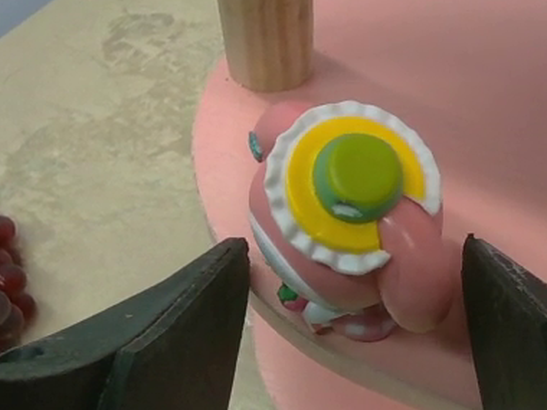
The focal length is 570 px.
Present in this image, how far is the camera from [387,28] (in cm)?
20.6

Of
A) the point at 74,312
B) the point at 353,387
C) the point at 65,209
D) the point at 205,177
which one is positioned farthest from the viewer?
the point at 65,209

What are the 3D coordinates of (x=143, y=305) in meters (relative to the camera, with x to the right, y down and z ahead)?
(-0.022, 0.017, 0.101)

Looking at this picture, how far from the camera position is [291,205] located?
0.355 feet

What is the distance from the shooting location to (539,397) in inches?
3.30

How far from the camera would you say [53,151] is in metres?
0.441

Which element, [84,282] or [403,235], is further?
[84,282]

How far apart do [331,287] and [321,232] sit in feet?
0.038

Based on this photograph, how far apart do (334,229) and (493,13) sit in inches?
5.84

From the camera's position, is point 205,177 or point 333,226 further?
point 205,177

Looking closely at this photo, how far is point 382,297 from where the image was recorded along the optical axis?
0.360ft

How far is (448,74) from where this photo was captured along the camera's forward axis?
0.191 metres

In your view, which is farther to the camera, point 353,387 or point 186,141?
point 186,141

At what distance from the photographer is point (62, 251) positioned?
15.44 inches

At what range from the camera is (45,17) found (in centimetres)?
53.3

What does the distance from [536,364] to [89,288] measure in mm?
330

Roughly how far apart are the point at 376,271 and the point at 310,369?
0.700 ft

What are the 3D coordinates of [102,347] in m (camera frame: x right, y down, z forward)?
(-0.023, 0.019, 0.081)

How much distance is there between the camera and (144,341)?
0.280ft

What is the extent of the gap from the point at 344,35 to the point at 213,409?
0.457ft

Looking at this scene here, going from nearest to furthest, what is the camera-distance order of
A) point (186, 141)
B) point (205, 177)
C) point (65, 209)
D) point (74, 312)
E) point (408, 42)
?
point (205, 177), point (408, 42), point (74, 312), point (65, 209), point (186, 141)

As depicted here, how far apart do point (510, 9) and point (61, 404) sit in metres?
0.208

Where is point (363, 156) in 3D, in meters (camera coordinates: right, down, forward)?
(0.017, -0.009, 0.104)
